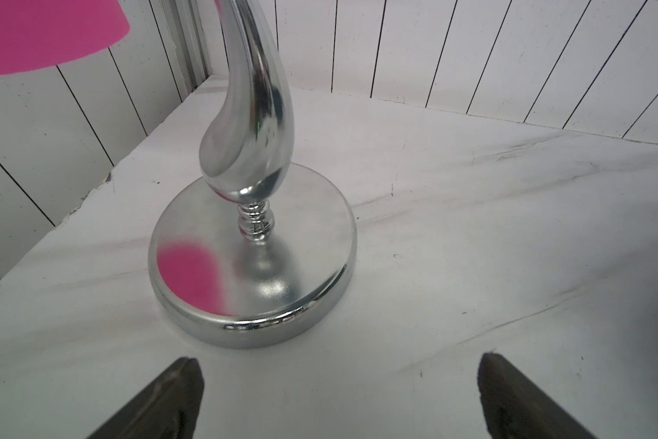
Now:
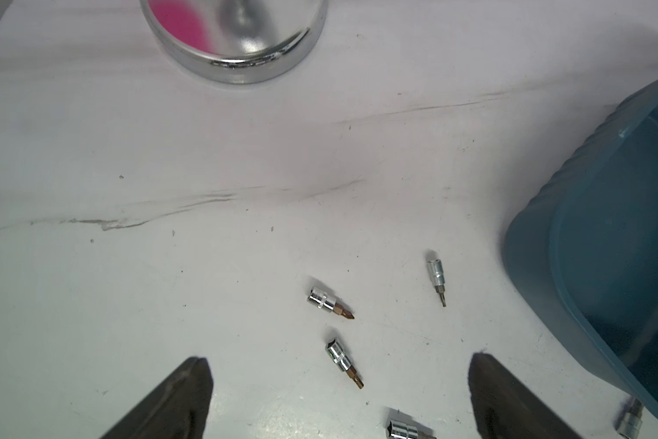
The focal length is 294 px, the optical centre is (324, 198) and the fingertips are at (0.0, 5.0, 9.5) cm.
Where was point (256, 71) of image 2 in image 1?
[284, 328]
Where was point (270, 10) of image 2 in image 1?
[295, 251]
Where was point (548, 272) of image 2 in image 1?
out of view
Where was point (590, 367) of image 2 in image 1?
out of view
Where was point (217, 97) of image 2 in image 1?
[231, 369]
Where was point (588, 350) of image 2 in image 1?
out of view
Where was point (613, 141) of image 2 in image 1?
out of view
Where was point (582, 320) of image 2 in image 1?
out of view
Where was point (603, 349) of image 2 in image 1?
out of view
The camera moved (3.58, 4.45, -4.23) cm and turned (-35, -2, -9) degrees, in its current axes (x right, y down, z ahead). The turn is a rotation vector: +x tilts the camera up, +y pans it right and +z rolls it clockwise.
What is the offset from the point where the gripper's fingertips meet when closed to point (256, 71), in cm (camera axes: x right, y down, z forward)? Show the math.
Match in image 1: (284, 328)
Lens distortion: small, but non-square pixels can throw off triangulation
Depth by eye ≈ 22.9 cm
Right of the camera ≈ -5.3 cm
Down from the camera ≈ -9.3 cm
Offset = (right, down, depth) - fingertips = (-5.3, -9.3, 22.9) - (0.0, 5.0, 9.5) = (-5.3, -14.3, 13.4) cm
Is that point where the fingertips would close? no
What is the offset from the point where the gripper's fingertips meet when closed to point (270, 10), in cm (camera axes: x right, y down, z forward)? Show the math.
Match in image 1: (295, 251)
Lens distortion: small, but non-square pixels can throw off triangulation
Depth by eye ≈ 22.9 cm
Right of the camera ≈ -4.3 cm
Down from the camera ≈ -13.8 cm
Offset = (right, down, depth) - fingertips = (-4.3, -13.8, 22.9) - (0.0, 5.0, 9.5) = (-4.3, -18.8, 13.4) cm
Is that point where the fingertips would close? no
